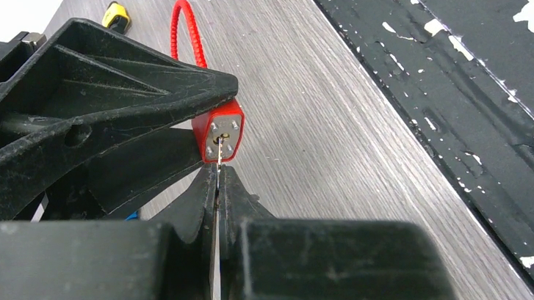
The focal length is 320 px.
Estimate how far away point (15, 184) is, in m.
0.086
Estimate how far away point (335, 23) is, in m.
0.308
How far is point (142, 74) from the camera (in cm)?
14.2
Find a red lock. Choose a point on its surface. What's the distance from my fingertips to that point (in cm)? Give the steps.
Where the fingertips would meet: pixel (215, 171), depth: about 14.9 cm
Red lock: pixel (219, 124), depth: about 14.7 cm
Forward = object depth - fingertip depth = 14.7 - 14.9 = -0.2 cm
Right of the fingertips: about 0.2 cm
Down from the fingertips: about -2.2 cm
Total distance = sqrt(forward^2 + right^2 + down^2) = sqrt((-0.2)^2 + 0.2^2 + (-2.2)^2) = 2.2 cm
